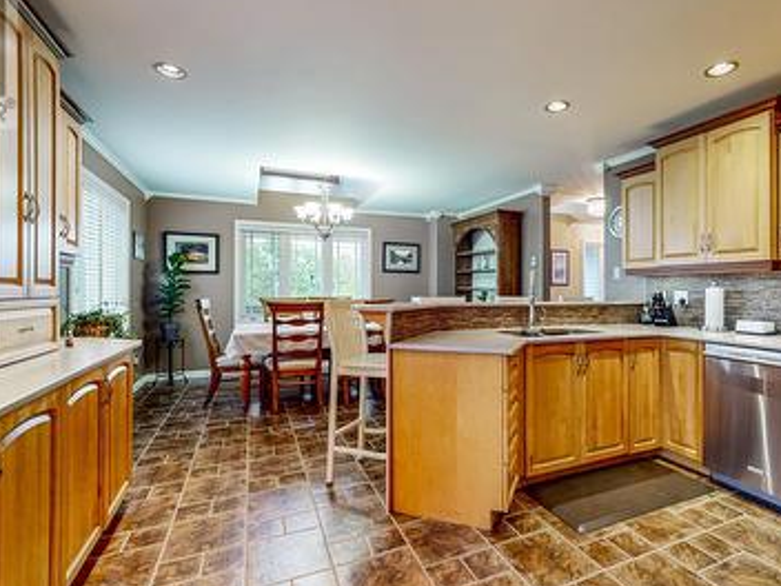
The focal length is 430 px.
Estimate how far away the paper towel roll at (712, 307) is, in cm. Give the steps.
Opposite edges: (714, 283), (711, 332)
Actual size: about 33.7 cm
Apparent size = sqrt((714 - 711)^2 + (332 - 283)^2) = 49 px
Distance from the camera = focal length * actual size / apparent size = 430 * 33.7 / 49 = 295.7 cm
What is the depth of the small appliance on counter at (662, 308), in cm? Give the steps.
Opposite edges: (641, 318), (676, 318)
Actual size: about 27.3 cm
Apparent size = 676 - 641 = 35 px
Distance from the camera = focal length * actual size / apparent size = 430 * 27.3 / 35 = 335.4 cm
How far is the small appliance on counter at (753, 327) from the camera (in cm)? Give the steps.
Opposite edges: (734, 326), (776, 328)
Actual size: about 27.4 cm
Apparent size = sqrt((776 - 734)^2 + (328 - 326)^2) = 42 px
Distance from the camera = focal length * actual size / apparent size = 430 * 27.4 / 42 = 280.5 cm
